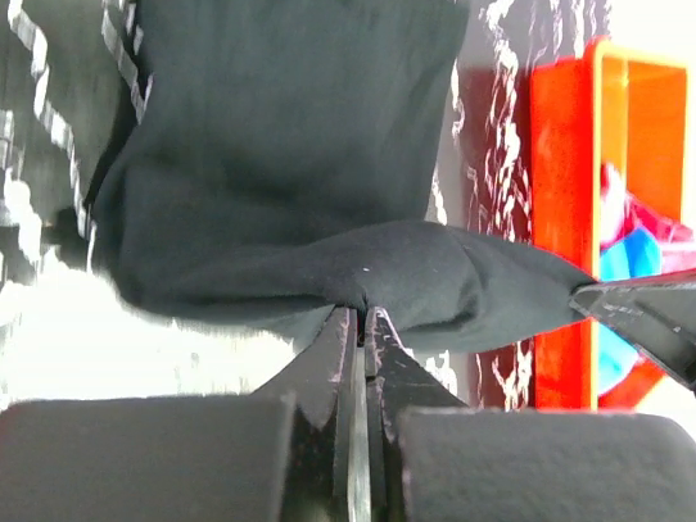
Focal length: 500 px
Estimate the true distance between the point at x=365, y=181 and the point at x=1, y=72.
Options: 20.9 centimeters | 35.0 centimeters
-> 20.9 centimeters
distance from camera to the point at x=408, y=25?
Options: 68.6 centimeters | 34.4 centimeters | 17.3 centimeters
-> 34.4 centimeters
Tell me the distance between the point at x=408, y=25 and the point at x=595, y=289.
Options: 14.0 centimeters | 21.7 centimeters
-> 21.7 centimeters
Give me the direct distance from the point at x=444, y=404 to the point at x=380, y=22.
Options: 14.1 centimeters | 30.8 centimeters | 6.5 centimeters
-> 30.8 centimeters
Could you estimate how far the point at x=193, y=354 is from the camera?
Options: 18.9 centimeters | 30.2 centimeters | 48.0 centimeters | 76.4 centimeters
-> 30.2 centimeters
